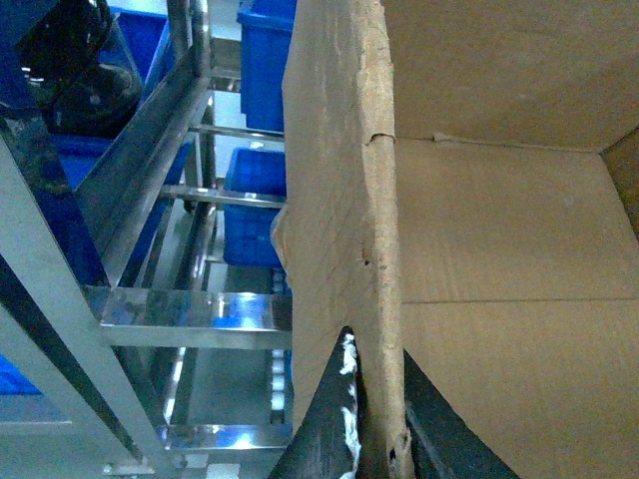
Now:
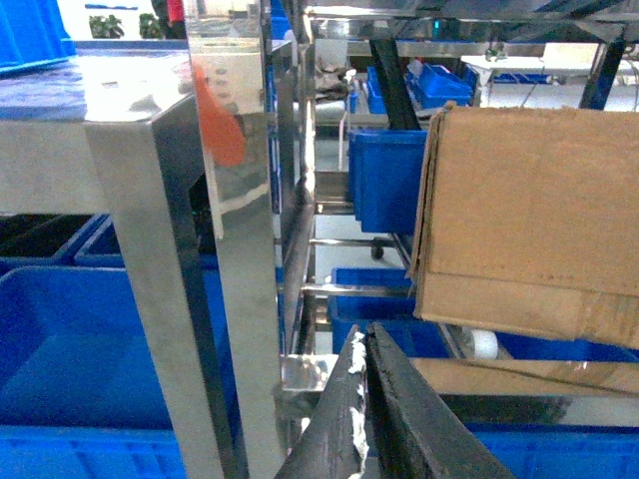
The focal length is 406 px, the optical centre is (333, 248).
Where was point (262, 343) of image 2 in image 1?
[62, 289]
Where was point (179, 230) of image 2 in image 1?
out of view
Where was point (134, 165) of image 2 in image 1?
out of view
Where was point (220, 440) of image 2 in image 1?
[51, 356]
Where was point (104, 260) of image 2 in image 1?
out of view
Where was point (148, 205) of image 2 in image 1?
out of view
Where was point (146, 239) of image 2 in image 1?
out of view
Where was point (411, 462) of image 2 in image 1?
on the gripper
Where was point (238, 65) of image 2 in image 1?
out of view
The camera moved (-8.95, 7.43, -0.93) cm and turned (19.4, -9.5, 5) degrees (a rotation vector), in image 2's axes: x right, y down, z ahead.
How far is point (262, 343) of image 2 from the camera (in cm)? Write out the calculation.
In image 1: (62, 289)
Lens distortion: small
With the camera's turn undone = (62, 289) rotated by (-19.4, 9.5, -5) degrees = (139, 449)
Disparity in x = 139 - 262 = -123 px
Pixels from centre = 139 - 333 = -194 px
Depth = (focal length * move right - pixels from centre * move ahead) / disparity = (406 * (-8.95) - (-194) * (-0.93)) / (-123) = (-3633.7 - 180.42) / (-123) = -3814.12 / (-123) = 31.0 cm
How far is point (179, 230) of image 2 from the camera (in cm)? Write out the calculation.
In image 1: out of view, so can't triangulate
Depth by eye ~ 26.3 cm
